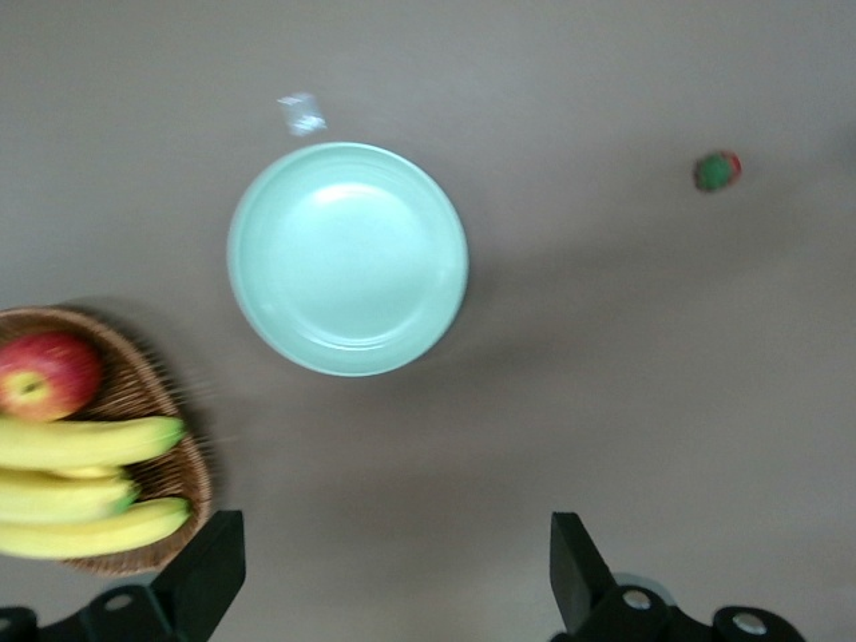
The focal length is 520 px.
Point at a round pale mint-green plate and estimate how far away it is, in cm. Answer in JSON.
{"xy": [349, 241], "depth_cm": 44.7}
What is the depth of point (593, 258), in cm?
46.0
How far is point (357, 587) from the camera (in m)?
0.554
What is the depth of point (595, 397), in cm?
49.5
